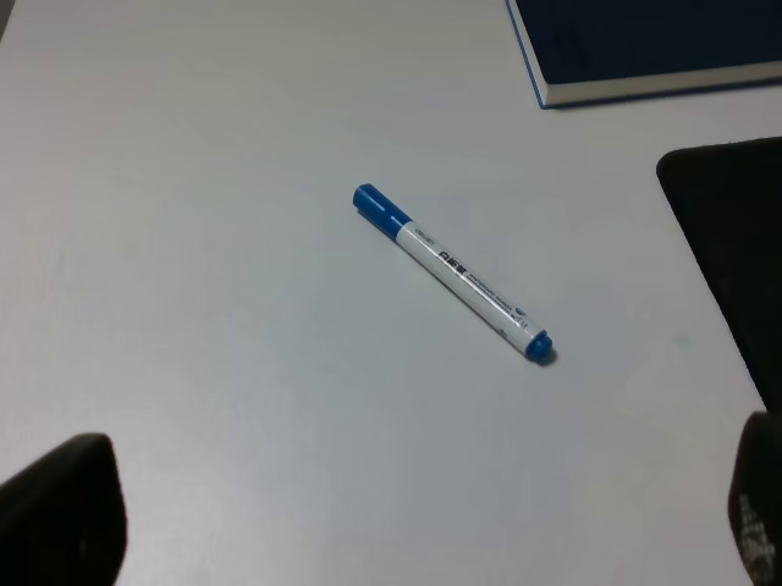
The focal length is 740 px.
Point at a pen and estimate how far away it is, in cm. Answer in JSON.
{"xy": [471, 287], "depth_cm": 37.9}
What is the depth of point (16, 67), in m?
0.474
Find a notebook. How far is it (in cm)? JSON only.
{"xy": [590, 49], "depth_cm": 47.7}
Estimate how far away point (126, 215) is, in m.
0.416
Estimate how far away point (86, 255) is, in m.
0.400
